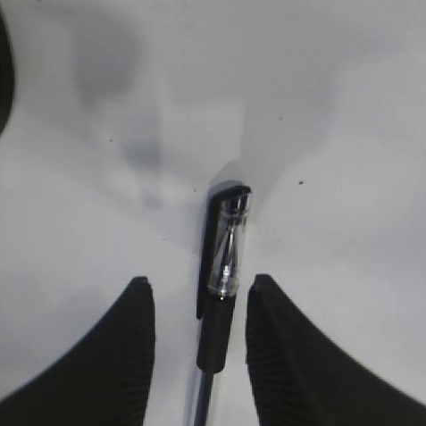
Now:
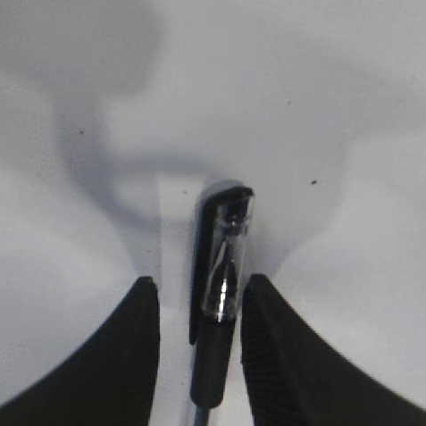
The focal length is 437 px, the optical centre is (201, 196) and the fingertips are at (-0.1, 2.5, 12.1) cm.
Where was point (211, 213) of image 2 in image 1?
[216, 206]
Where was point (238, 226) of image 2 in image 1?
[238, 217]
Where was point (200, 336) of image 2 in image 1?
[205, 311]
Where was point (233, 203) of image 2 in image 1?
[234, 198]
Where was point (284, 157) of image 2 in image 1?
[276, 161]
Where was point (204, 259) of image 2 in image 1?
[210, 245]
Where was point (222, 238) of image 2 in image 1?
[225, 227]
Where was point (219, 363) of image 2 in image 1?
[221, 334]
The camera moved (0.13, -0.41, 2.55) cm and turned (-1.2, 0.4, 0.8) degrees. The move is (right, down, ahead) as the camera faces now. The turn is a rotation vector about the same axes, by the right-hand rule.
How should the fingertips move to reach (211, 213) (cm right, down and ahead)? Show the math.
In image 1: (216, 206)
Lens distortion: small
Without the rotation = (216, 206) rotated by (1.2, -0.4, -0.8) degrees = (213, 197)
Disparity in y = 197 - 213 = -16 px
Pixels from centre = 197 - 196 = 1 px
Depth = (focal length * move down - pixels from centre * move ahead) / disparity = (437 * (-0.41) - 1 * 2.55) / (-16) = (-179.17 - 2.55) / (-16) = -181.72 / (-16) = 11.4 cm
Right of the camera = (x - centre x) * depth / focal length = (211 - 201) * 11.4 / 437 = 0.3 cm
Down from the camera = (y - centre y) * depth / focal length = (213 - 196) * 11.4 / 437 = 0.4 cm
Offset = (right, down, depth) - fingertips = (0.3, 0.4, 11.4) - (-0.1, 2.5, 12.1) = (0.4, -2.1, -0.7) cm
Would closing now pinch that exact spot? no
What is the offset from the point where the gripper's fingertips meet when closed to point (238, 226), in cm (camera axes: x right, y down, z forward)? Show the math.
In image 1: (238, 217)
Lens distortion: small
Without the rotation = (238, 217) rotated by (1.2, -0.4, -0.8) degrees = (235, 207)
Disparity in y = 207 - 226 = -19 px
Pixels from centre = 207 - 196 = 11 px
Depth = (focal length * move down - pixels from centre * move ahead) / disparity = (437 * (-0.41) - 11 * 2.55) / (-19) = (-179.17 - 28.05) / (-19) = -207.22 / (-19) = 10.9 cm
Right of the camera = (x - centre x) * depth / focal length = (238 - 201) * 10.9 / 437 = 0.9 cm
Down from the camera = (y - centre y) * depth / focal length = (226 - 196) * 10.9 / 437 = 0.7 cm
Offset = (right, down, depth) - fingertips = (0.9, 0.7, 10.9) - (-0.1, 2.5, 12.1) = (1.0, -1.8, -1.2) cm
Would closing now pinch that exact spot? no
